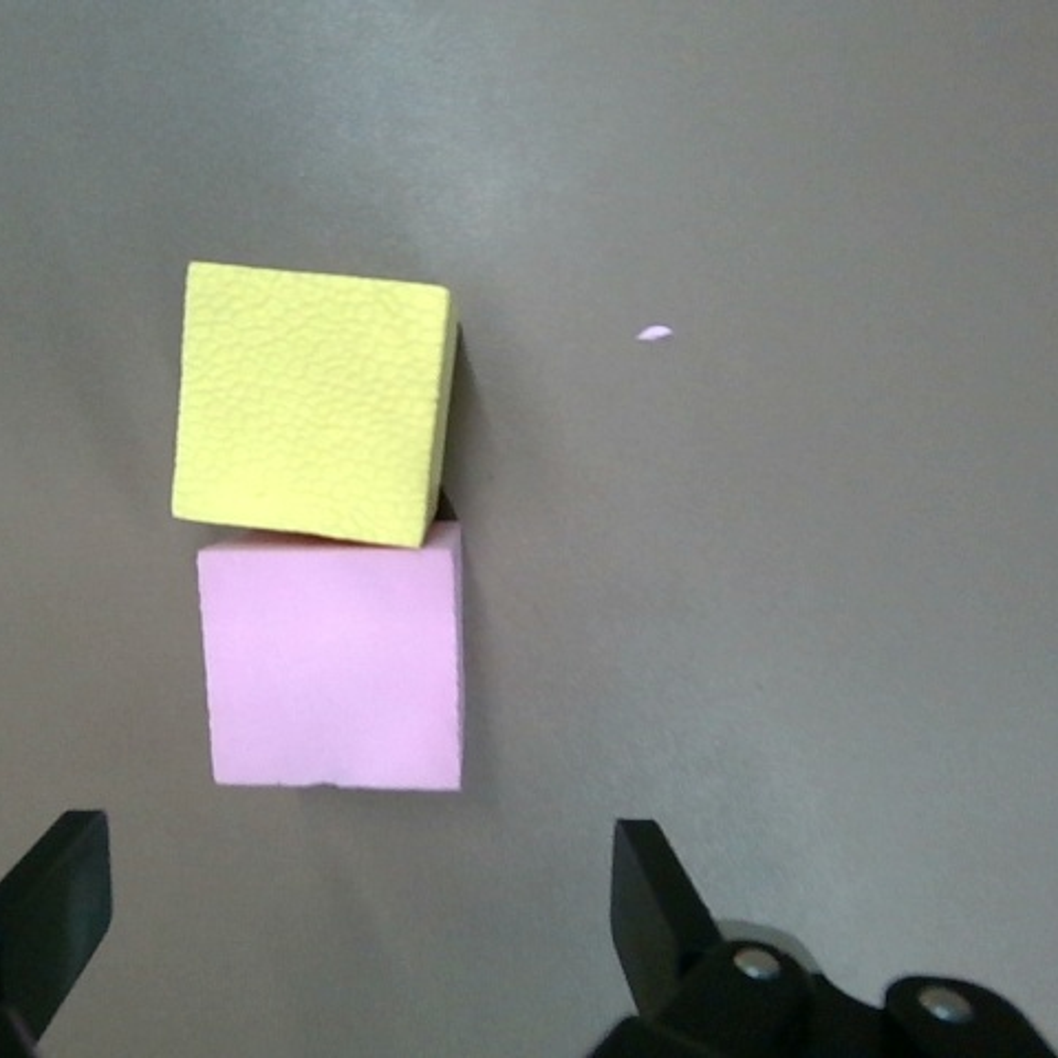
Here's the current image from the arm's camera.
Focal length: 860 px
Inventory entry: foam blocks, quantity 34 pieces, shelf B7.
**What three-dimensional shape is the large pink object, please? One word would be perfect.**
Cube

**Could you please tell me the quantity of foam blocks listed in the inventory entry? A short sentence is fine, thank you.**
The entry lists 34 pieces.

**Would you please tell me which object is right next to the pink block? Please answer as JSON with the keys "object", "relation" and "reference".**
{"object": "yellow block", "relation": "next to", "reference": "pink block"}

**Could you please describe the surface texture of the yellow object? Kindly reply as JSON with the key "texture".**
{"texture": "bumpy, pebbled"}

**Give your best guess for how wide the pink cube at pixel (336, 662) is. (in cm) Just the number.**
6.3

